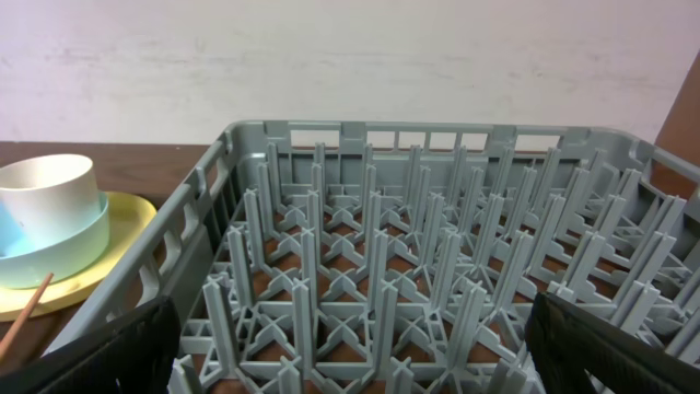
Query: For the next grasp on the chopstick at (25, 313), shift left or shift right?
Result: The lateral correction needed for the chopstick at (25, 313) is to the left.
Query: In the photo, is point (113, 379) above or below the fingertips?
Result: In the photo, point (113, 379) is below the fingertips.
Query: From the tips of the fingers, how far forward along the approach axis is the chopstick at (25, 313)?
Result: The along-axis distance from the fingertips to the chopstick at (25, 313) works out to 12.9 cm.
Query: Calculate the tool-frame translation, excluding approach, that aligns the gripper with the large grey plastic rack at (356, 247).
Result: The sideways and vertical offset from the gripper's axis to the large grey plastic rack at (356, 247) is 0.8 cm right and 13.3 cm down.
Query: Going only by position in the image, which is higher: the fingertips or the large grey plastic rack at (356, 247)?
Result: In the image, the large grey plastic rack at (356, 247) appears higher than the fingertips.
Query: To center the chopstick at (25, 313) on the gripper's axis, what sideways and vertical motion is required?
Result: The sideways and vertical offset from the gripper's axis to the chopstick at (25, 313) is 24.0 cm left and 11.8 cm down.
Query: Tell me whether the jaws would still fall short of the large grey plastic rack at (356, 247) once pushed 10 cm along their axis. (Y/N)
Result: Y
